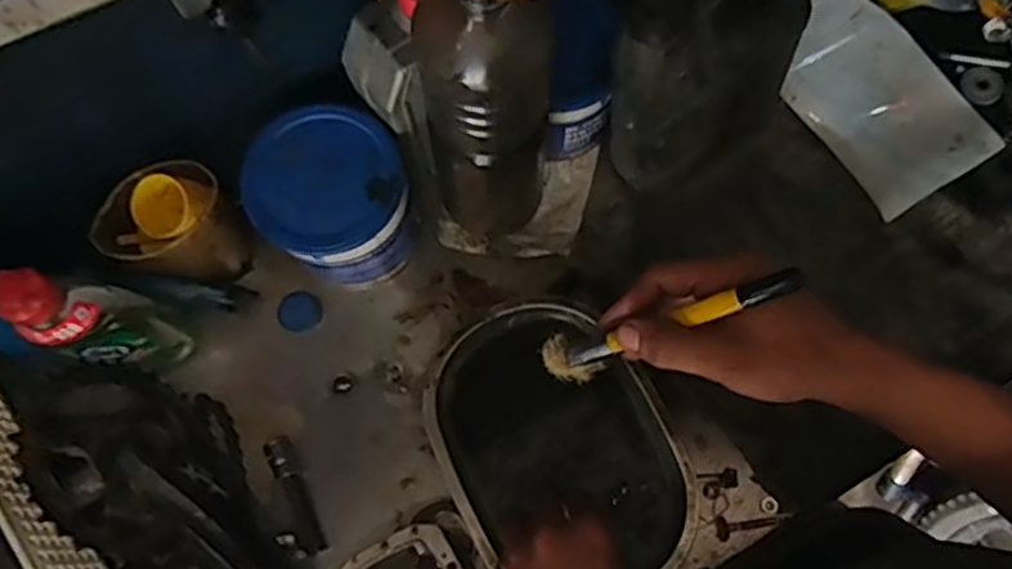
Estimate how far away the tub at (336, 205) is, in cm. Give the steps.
Edge pixels: (330, 103), (330, 280)
Real span ≈ 12.7 cm
Span in pixels = 280 - 103 = 177 px
Focal length ≈ 770 px
Depth = focal length × real span / span in pixels = 770 × 12.7 / 177 = 55.2 cm
